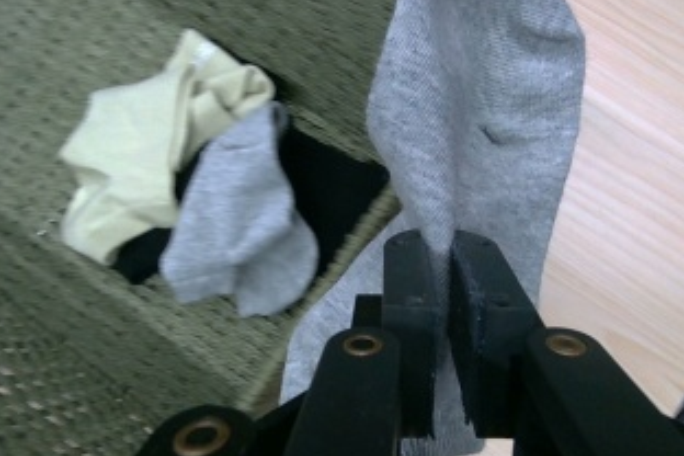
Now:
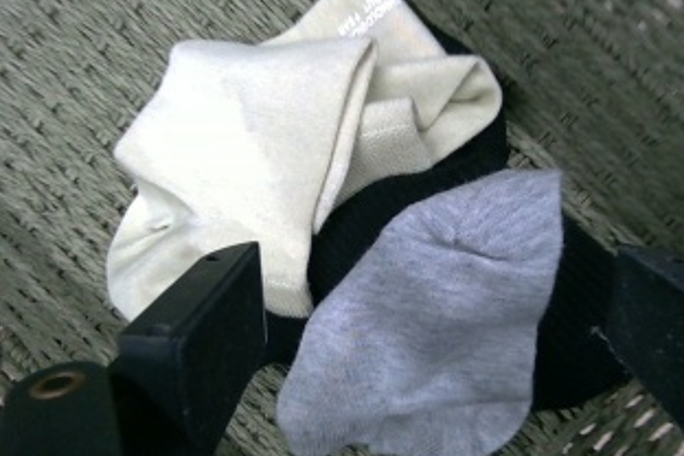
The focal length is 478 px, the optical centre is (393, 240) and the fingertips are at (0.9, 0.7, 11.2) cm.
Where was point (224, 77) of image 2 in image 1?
[119, 101]
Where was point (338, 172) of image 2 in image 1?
[181, 133]
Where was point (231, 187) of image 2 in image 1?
[127, 156]
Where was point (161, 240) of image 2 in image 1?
[92, 197]
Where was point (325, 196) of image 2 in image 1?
[174, 147]
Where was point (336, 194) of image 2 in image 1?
[181, 145]
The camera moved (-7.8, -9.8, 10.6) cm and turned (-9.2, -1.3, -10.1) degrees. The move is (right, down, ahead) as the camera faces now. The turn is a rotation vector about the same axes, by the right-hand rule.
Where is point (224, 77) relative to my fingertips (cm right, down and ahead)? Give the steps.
Match in image 1: (119, 101)
Lens distortion: small
With the camera's turn undone = (119, 101) rotated by (9.2, 1.3, 10.1) degrees = (151, -34)
Shift in y = -34 - 77 = -111 px
Pixels from centre = -34 - 240 = -274 px
Depth = (focal length * move down - pixels from centre * move ahead) / shift = (478 * (-9.8) - (-274) * 10.6) / (-111) = (-4684.4 - (-2904.4)) / (-111) = -1780 / (-111) = 16.0 cm
Right of the camera = (x - centre x) * depth / focal length = (224 - 393) * 16.0 / 478 = -5.7 cm
Down from the camera = (y - centre y) * depth / focal length = (77 - 240) * 16.0 / 478 = -5.5 cm
From the fingertips = (right, down, depth) - fingertips = (-5.7, -5.5, 16.0) - (0.9, 0.7, 11.2) = (-6.6, -6.2, 4.8) cm
Between the fingers? no
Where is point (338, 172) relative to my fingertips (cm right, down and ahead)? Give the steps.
Match in image 1: (181, 133)
Lens distortion: small
With the camera's turn undone = (181, 133) rotated by (9.2, 1.3, 10.1) degrees = (212, 13)
Shift in y = 13 - 172 = -159 px
Pixels from centre = 13 - 240 = -227 px
Depth = (focal length * move down - pixels from centre * move ahead) / shift = (478 * (-9.8) - (-227) * 10.6) / (-159) = (-4684.4 - (-2406.2)) / (-159) = -2278.2 / (-159) = 14.3 cm
Right of the camera = (x - centre x) * depth / focal length = (338 - 393) * 14.3 / 478 = -1.6 cm
Down from the camera = (y - centre y) * depth / focal length = (172 - 240) * 14.3 / 478 = -2.0 cm
From the fingertips = (right, down, depth) - fingertips = (-1.6, -2.0, 14.3) - (0.9, 0.7, 11.2) = (-2.5, -2.7, 3.1) cm
Between the fingers? no
